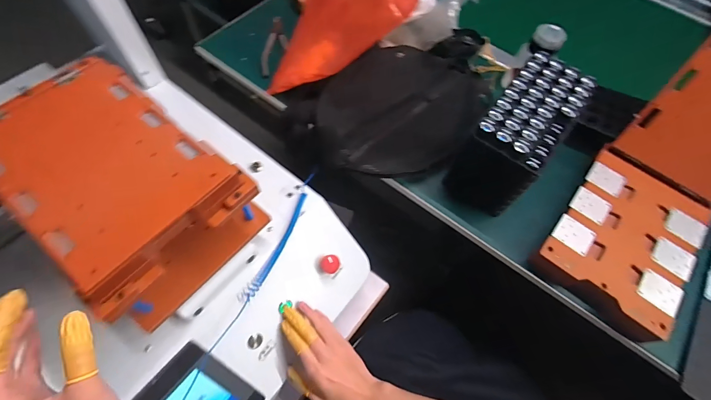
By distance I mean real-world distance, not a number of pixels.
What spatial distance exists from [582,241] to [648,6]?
1.342 feet

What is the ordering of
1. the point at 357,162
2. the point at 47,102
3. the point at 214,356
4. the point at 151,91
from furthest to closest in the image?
the point at 151,91 → the point at 357,162 → the point at 214,356 → the point at 47,102

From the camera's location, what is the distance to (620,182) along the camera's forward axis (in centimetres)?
51.5

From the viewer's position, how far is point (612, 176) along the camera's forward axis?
20.36 inches

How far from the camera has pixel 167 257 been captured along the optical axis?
0.410 m

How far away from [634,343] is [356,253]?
395mm

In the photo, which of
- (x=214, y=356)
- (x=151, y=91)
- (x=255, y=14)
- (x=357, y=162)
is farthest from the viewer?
(x=255, y=14)

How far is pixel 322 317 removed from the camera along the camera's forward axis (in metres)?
0.522

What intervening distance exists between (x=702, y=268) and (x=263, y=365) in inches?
24.74

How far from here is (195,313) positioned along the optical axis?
44.1 centimetres

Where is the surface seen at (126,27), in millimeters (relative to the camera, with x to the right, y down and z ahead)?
(-349, -263, 532)

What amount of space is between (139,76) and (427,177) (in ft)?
1.677

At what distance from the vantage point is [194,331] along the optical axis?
1.468 ft

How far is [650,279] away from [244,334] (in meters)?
0.549

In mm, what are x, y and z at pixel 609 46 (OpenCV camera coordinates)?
(472, -285, 649)

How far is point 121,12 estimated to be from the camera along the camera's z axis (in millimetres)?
514

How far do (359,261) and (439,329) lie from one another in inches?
8.74

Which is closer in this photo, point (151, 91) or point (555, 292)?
point (555, 292)

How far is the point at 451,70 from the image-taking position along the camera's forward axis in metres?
0.580

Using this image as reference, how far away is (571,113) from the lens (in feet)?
1.458

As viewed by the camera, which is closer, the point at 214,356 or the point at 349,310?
the point at 214,356

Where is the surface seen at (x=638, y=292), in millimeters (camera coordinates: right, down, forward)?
(364, 119, 449)

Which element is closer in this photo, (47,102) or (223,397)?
(47,102)
